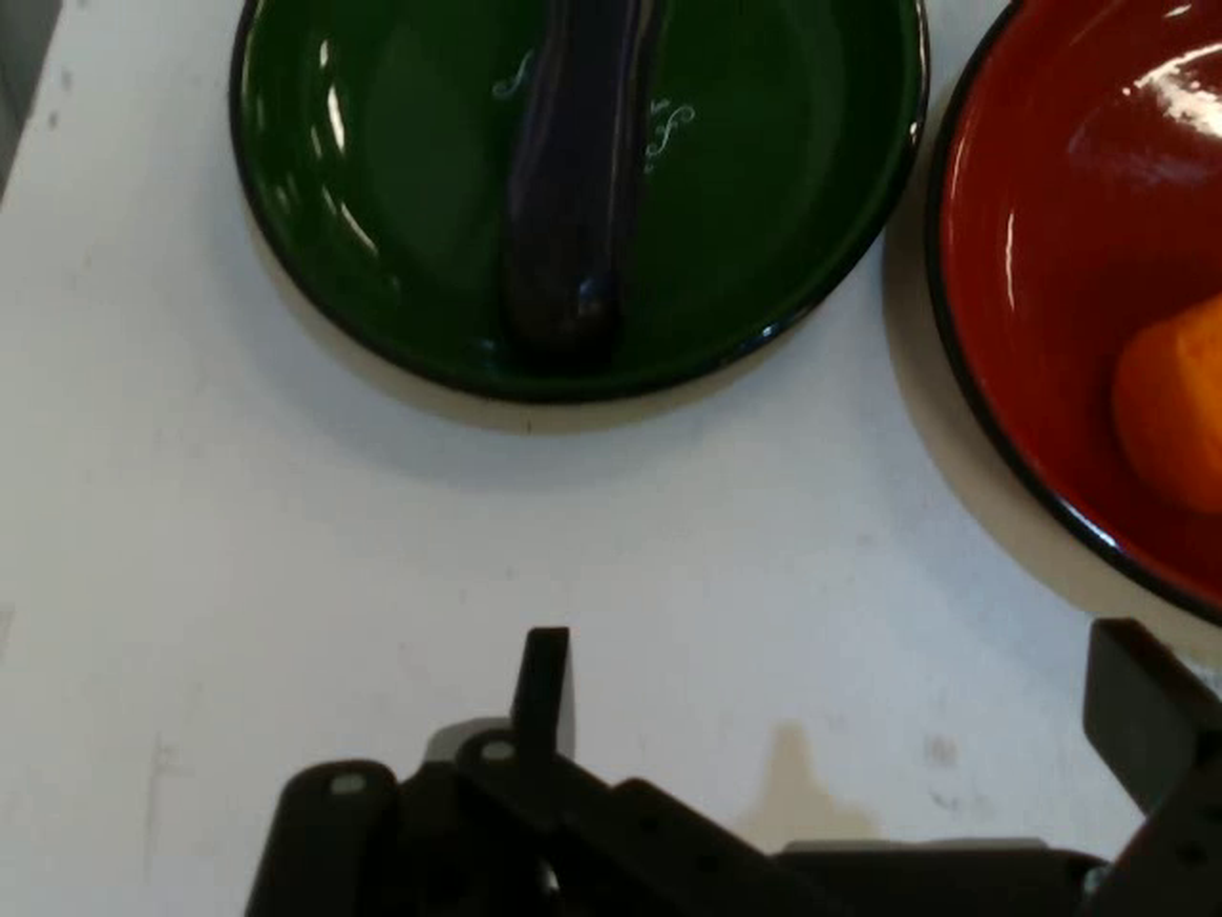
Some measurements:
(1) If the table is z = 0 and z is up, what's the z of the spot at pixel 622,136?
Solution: The spot at pixel 622,136 is 1.4 inches above the table.
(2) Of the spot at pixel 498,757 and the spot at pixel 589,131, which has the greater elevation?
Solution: The one that's higher is the spot at pixel 498,757.
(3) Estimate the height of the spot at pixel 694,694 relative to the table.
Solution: Relative to the table, the height of the spot at pixel 694,694 is 0.0 inches.
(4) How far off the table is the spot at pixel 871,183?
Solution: The spot at pixel 871,183 is 1.1 inches above the table.
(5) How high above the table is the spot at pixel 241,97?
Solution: Relative to the table, the height of the spot at pixel 241,97 is 1.0 inches.
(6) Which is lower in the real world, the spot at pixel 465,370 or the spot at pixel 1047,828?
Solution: The one that's lower is the spot at pixel 1047,828.
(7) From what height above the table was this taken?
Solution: The camera is 14.1 inches above the table.
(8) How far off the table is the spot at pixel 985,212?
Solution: The spot at pixel 985,212 is 0.6 inches above the table.
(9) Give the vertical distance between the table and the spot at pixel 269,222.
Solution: The spot at pixel 269,222 is 1.1 inches above the table.
